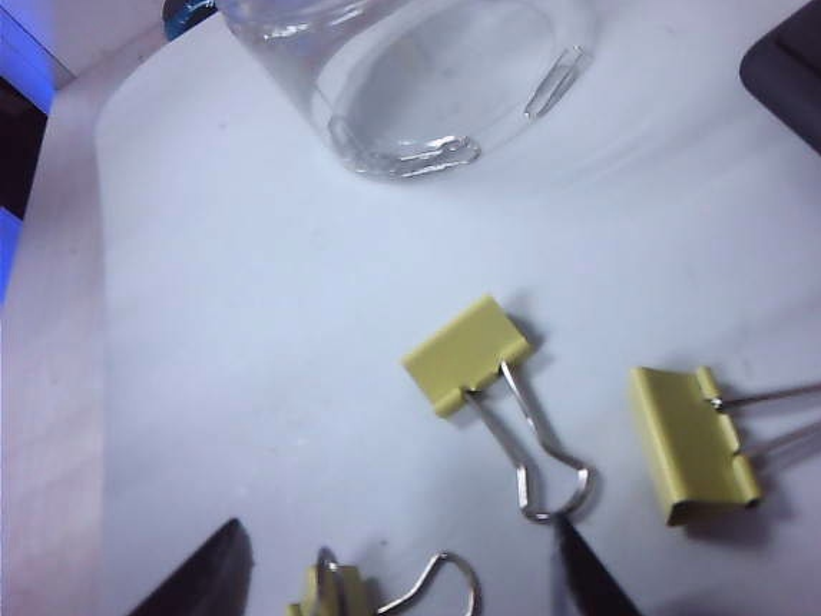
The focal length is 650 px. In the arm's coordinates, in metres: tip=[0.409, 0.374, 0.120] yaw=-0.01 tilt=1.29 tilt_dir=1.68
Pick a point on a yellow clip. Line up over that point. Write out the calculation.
Yellow clip: pixel (698, 467)
Where the gripper would land: (487, 591)
Gap right in the picture ~ 0.041 m
Gap up in the picture ~ 0.013 m
Picture right, in the arm's axes = (cos(yaw), sin(yaw)) = (cos(-0.01), sin(-0.01)) = (1.000, -0.010)
Picture up, in the arm's axes = (-sin(yaw), cos(yaw)) = (0.010, 1.000)
Move = gap right * picture right + gap up * picture up = 0.041 * (1.000, -0.010) + 0.013 * (0.010, 1.000) = (0.041, 0.013) m
Target = tip + move = (0.409, 0.374) + (0.041, 0.013) = (0.450, 0.387) m
Distance to move = sqrt(0.041**2 + 0.013**2) = 0.043 m
Lined up already (within 0.02 m)? 0.043 >= 0.02, so no
